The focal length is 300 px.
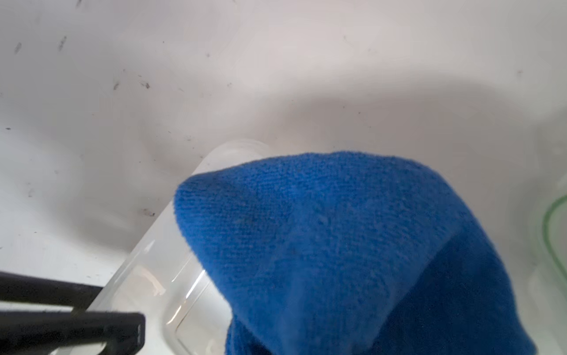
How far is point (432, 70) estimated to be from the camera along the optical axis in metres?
0.185

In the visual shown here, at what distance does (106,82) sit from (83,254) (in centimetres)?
11.7

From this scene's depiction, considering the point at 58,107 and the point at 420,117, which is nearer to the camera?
the point at 420,117

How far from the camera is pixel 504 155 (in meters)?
0.167

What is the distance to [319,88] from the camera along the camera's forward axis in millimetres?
199

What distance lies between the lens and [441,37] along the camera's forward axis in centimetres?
18.7

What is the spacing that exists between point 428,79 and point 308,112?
80 millimetres

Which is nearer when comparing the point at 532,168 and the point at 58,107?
the point at 532,168

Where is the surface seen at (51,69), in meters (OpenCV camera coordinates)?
(-0.179, -0.078, 0.250)

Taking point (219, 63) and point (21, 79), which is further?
point (21, 79)

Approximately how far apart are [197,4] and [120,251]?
175 millimetres

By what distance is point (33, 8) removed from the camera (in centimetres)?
26.5

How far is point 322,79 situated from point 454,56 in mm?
86

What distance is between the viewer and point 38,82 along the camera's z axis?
250 mm

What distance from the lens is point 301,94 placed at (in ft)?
0.660

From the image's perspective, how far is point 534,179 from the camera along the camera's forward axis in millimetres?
161

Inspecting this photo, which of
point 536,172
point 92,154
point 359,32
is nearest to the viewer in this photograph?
point 536,172

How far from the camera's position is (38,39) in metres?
0.258

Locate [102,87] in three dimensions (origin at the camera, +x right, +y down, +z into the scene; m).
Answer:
(-0.134, -0.063, 0.237)

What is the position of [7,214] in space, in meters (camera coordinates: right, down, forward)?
(-0.198, 0.025, 0.235)

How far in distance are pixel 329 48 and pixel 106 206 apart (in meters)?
0.185

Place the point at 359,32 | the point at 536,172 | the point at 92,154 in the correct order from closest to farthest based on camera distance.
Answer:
the point at 536,172 → the point at 359,32 → the point at 92,154

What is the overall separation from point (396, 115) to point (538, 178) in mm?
89
